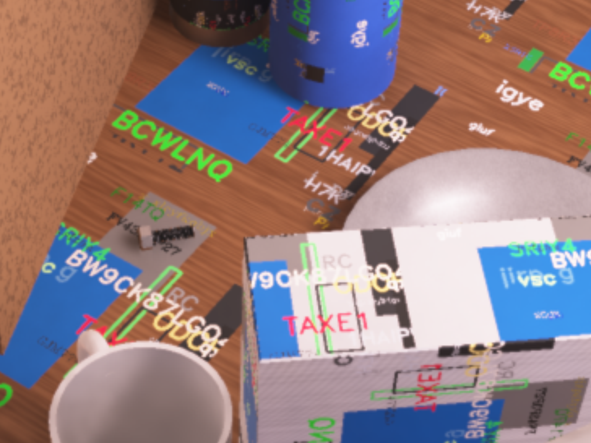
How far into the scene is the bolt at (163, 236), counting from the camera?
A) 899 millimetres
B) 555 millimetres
A
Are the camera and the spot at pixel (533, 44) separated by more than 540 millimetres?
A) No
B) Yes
B
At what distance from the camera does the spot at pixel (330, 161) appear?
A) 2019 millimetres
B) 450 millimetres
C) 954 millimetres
C
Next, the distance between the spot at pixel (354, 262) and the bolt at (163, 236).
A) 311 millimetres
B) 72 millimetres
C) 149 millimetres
A
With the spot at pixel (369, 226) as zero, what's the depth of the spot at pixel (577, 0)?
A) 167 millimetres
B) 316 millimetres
A
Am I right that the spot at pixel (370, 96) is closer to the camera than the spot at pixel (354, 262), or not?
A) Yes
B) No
B
